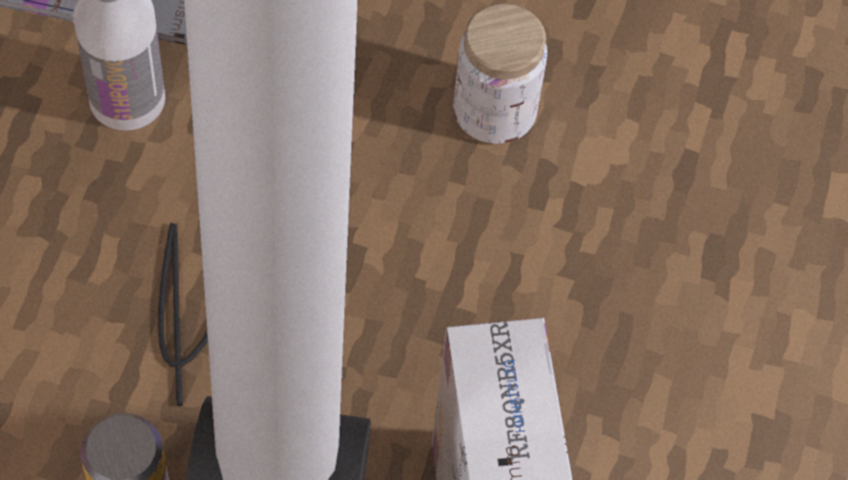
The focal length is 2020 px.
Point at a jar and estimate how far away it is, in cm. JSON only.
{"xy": [500, 73], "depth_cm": 150.0}
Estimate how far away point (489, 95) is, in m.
1.524
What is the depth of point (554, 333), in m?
1.514
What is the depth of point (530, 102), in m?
1.548
